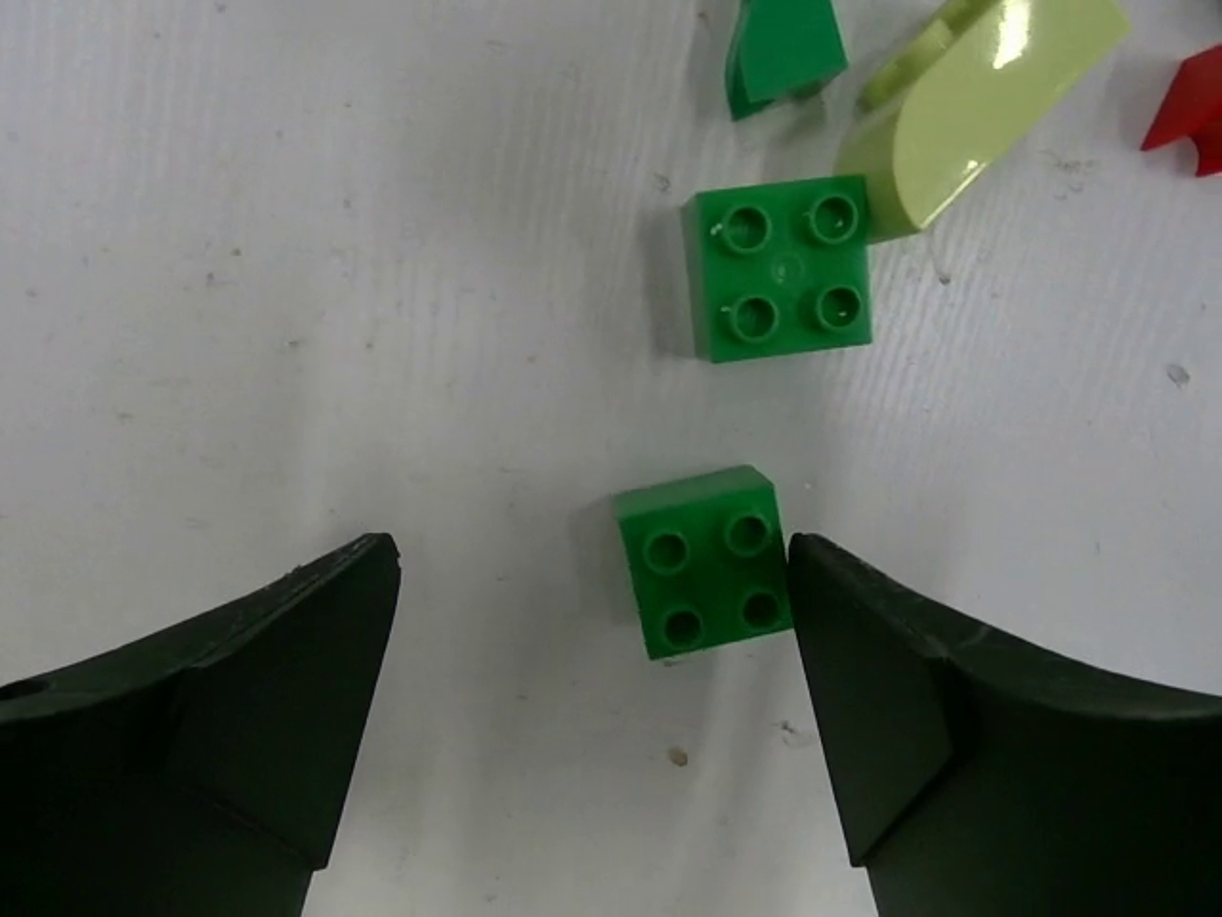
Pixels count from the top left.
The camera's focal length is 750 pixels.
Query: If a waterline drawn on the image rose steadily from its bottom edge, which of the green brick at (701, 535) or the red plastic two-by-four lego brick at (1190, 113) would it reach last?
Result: the red plastic two-by-four lego brick
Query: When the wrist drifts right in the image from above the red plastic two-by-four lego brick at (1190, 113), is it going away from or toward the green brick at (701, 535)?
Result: away from
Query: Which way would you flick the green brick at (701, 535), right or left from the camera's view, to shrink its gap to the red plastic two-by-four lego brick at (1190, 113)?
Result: right
